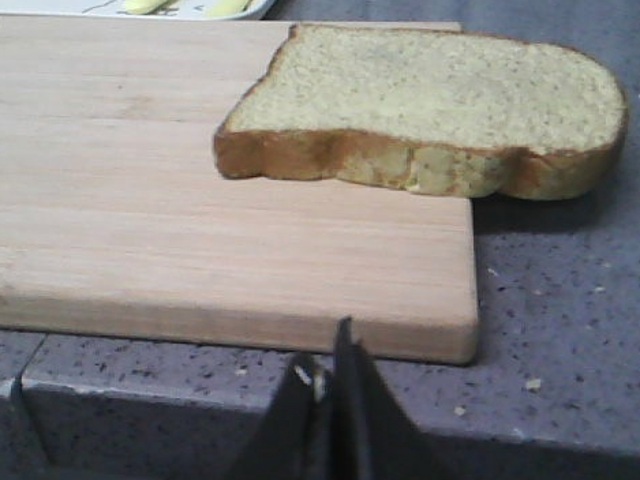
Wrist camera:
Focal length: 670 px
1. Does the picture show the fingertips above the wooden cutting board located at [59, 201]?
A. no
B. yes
A. no
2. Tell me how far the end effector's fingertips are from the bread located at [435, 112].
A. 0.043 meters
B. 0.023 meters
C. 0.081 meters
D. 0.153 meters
D. 0.153 meters
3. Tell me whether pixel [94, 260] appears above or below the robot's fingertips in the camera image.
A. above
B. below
A. above
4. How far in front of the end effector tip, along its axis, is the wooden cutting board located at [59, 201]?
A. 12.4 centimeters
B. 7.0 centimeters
A. 12.4 centimeters
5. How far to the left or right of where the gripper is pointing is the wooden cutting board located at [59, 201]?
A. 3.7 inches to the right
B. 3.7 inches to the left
B. 3.7 inches to the left
